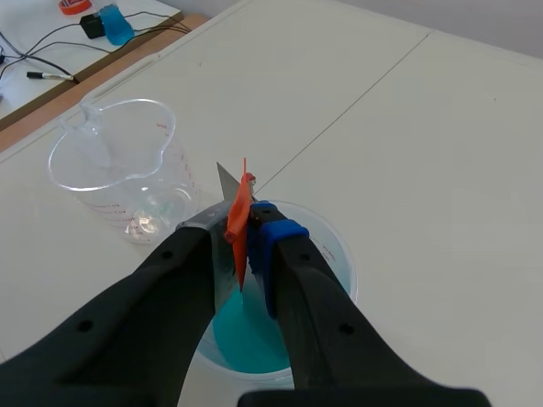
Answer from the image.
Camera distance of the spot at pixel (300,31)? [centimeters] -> Estimated at 46.0cm.
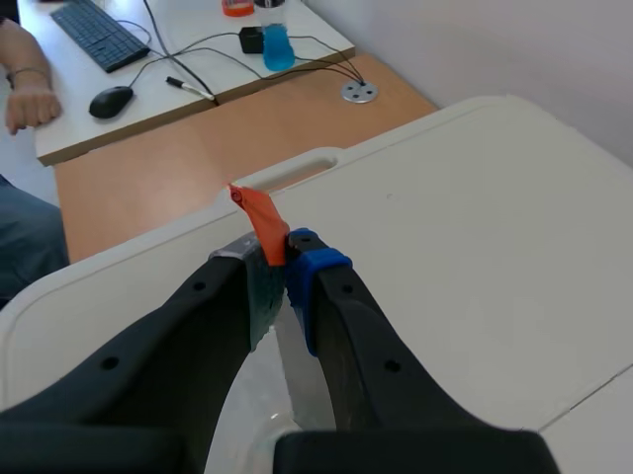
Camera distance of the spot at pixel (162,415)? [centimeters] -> Estimated at 6.9cm.
